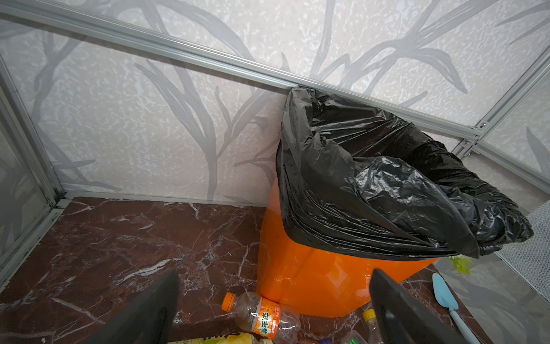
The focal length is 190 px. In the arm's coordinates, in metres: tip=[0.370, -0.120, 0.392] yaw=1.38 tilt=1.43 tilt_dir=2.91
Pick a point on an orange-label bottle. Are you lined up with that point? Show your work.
Orange-label bottle: at (268, 311)
Spot straight below the gripper: below the image
Offset right in the image ≈ 0.081 m
Offset up in the image ≈ 0.113 m
Image right, in the arm's axes = (cos(yaw), sin(yaw)) = (cos(1.38), sin(1.38)) = (0.190, 0.982)
Image up, in the arm's axes = (-sin(yaw), cos(yaw)) = (-0.982, 0.190)
Move = offset right × image right + offset up × image up = 0.081 × (0.190, 0.982) + 0.113 × (-0.982, 0.190) = (-0.096, 0.101) m
New position = tip + move = (0.370, -0.120) + (-0.096, 0.101) = (0.274, -0.019) m
Distance to move = √((-0.096)² + 0.101²) = 0.139 m
Lined up (within 0.02 m)? 0.139 ≥ 0.02, so no
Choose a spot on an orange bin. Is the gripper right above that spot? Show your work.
Orange bin: at (314, 280)
Spot straight below the gripper: below the image
Offset right in the image ≈ 0.139 m
Offset up in the image ≈ 0.128 m
Image right, in the arm's axes = (cos(yaw), sin(yaw)) = (cos(1.38), sin(1.38)) = (0.190, 0.982)
Image up, in the arm's axes = (-sin(yaw), cos(yaw)) = (-0.982, 0.190)
Move = offset right × image right + offset up × image up = 0.139 × (0.190, 0.982) + 0.128 × (-0.982, 0.190) = (-0.099, 0.161) m
New position = tip + move = (0.370, -0.120) + (-0.099, 0.161) = (0.271, 0.041) m
Distance to move = √((-0.099)² + 0.161²) = 0.189 m
Lined up (within 0.02 m)? 0.189 ≥ 0.02, so no
